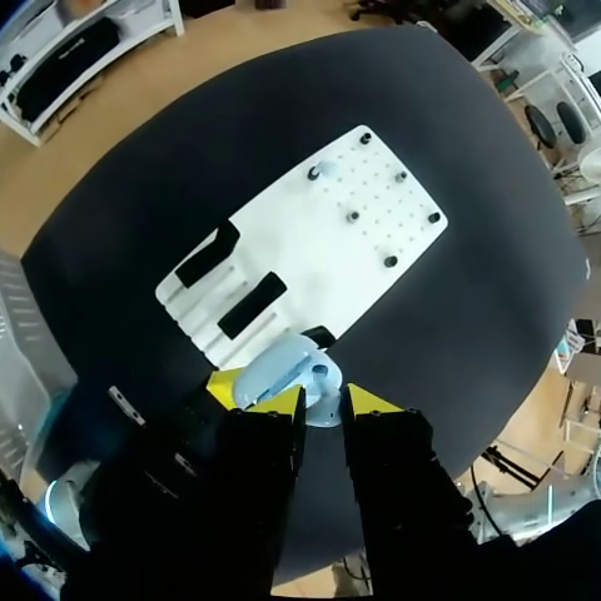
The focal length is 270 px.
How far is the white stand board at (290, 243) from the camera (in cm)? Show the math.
Real size: about 15.8 cm
Edge pixels: (253, 199), (355, 319)
Apparent size = sqrt((355 - 253)^2 + (319 - 199)^2) = 157 px
Depth = focal length * real size / apparent size = 270 * 15.8 / 157 = 27.2 cm
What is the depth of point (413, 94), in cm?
30.1
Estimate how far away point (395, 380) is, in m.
0.28
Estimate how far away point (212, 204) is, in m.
0.24
